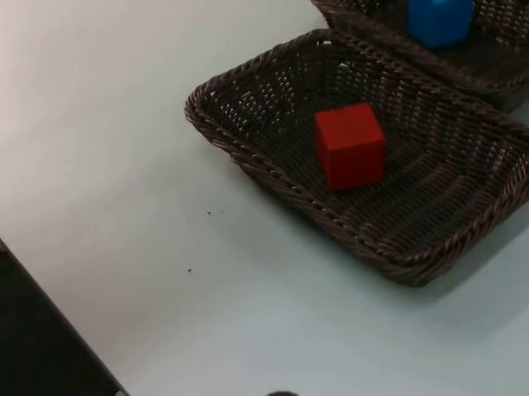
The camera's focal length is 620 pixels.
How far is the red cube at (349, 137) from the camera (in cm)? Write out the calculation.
Physical size ≈ 7.0 cm
Edges: (343, 106), (359, 187)
Size in pixels = √((359 - 343)² + (187 - 106)²) = 83 px
Distance from the camera = focal length × physical size / size in pixels = 620 × 7.0 / 83 = 52.3 cm
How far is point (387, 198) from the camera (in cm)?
54.0
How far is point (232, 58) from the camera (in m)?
0.712
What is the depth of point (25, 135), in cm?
62.8
